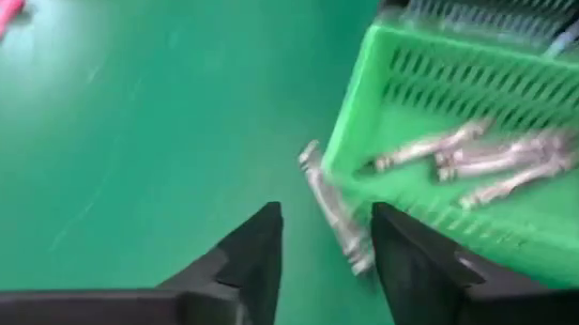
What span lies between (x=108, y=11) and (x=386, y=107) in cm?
24.9

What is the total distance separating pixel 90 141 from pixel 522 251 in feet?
0.833

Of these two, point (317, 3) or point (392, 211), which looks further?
point (317, 3)

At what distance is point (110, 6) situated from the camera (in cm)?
30.0

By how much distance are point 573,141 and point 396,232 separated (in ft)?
0.634

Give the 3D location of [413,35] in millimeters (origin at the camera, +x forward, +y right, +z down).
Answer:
(192, 70, -71)

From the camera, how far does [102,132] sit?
0.756 feet

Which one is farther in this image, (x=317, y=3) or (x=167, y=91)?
(x=317, y=3)

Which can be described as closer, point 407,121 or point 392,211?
point 392,211

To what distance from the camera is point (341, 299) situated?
0.578 feet

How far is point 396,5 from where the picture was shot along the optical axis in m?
0.243

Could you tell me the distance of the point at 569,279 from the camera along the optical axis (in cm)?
16.7

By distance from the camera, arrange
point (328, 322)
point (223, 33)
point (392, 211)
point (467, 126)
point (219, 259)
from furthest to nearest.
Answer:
1. point (223, 33)
2. point (467, 126)
3. point (328, 322)
4. point (392, 211)
5. point (219, 259)

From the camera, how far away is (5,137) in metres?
0.231

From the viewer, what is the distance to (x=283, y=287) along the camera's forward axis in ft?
0.586

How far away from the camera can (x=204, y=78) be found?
25.3cm

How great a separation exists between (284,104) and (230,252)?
17.9 cm

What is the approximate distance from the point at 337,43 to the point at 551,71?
0.144 metres

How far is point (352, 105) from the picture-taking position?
0.166 m

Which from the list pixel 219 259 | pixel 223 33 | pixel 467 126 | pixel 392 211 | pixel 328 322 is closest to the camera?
pixel 219 259

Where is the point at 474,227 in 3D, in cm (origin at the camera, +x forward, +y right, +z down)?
(15.0, 8.1, 2.8)

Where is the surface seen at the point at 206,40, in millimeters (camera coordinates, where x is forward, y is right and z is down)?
(275, -66, -98)

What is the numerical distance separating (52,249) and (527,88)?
283 millimetres
